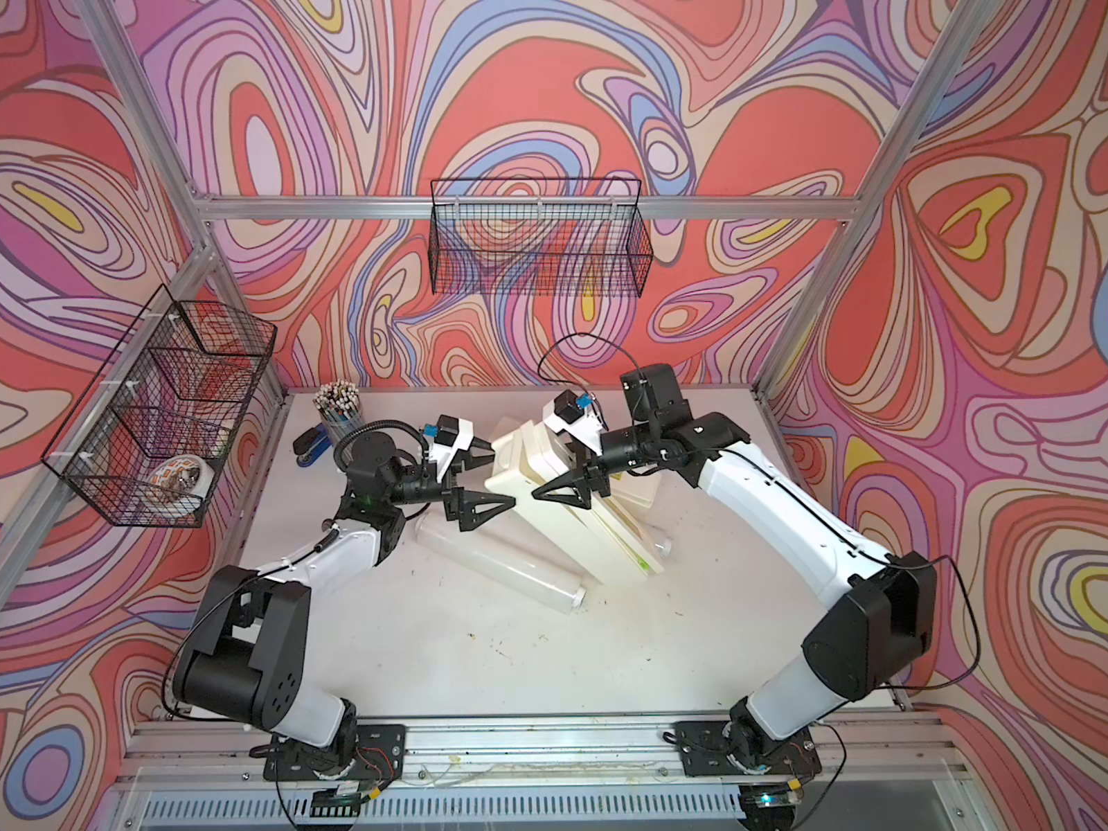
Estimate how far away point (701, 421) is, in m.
0.621
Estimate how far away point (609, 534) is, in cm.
75.7
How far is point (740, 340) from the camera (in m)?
1.173
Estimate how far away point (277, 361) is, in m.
1.193
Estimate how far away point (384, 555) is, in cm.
67.9
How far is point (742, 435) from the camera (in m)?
0.572
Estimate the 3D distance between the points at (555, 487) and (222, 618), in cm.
39.7
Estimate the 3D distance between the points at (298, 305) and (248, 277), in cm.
10.6
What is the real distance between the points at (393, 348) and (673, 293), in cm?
63.1
